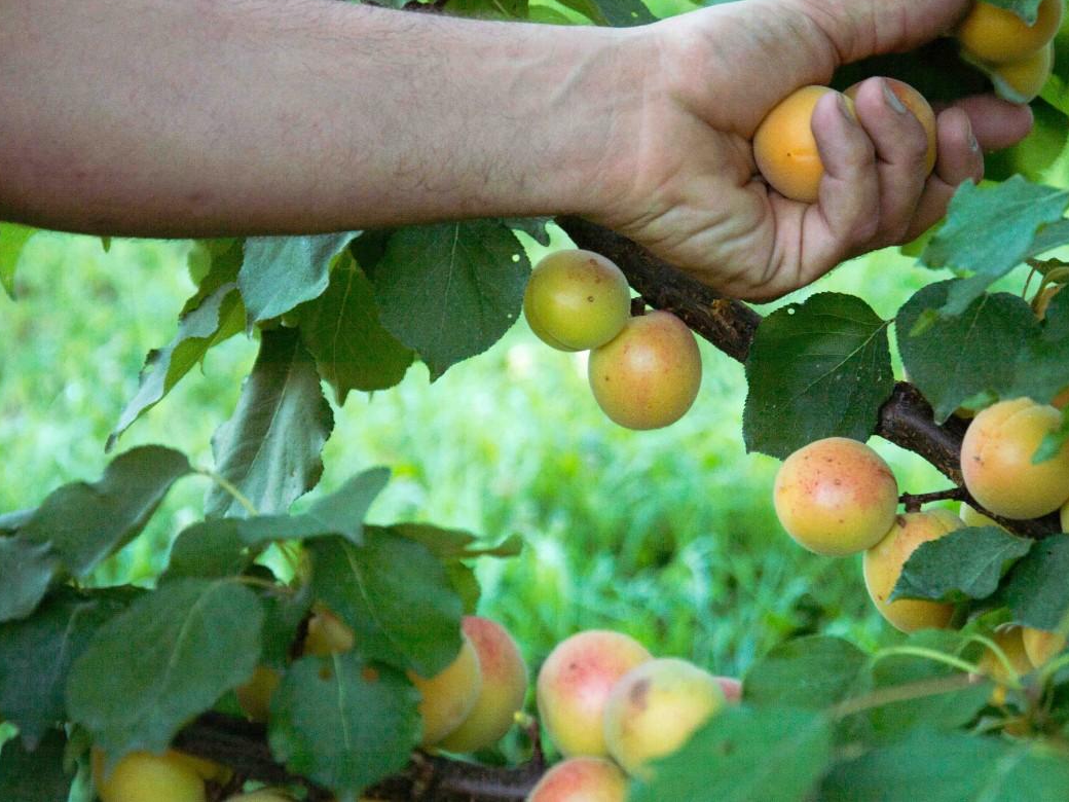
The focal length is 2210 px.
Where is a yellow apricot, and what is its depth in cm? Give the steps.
Pixel: (491, 687)
Endpoints: (476, 751), (502, 626)
Size in pixels = sqrt((502 - 476)^2 + (751 - 626)^2) = 128 px
True size ≈ 4.7 cm
Depth = focal length * true size / size in pixels = 2210 * 4.7 / 128 = 81.1 cm
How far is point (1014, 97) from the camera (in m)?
1.034
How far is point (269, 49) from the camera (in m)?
0.943
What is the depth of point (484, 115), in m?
0.977
